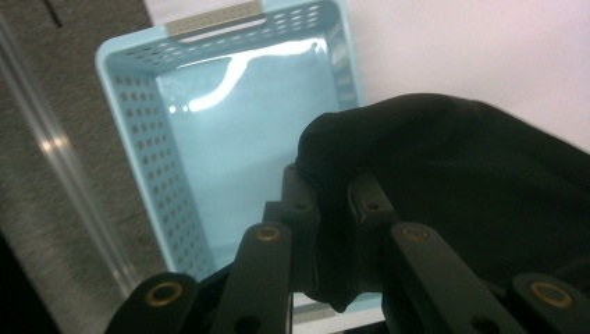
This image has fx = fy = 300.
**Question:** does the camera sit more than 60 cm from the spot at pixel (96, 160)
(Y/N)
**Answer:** Y.

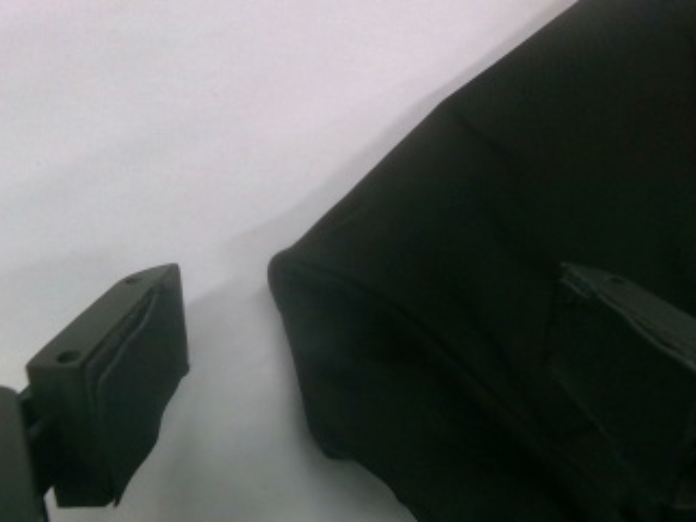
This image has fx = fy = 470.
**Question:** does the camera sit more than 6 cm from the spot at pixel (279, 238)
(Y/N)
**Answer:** Y.

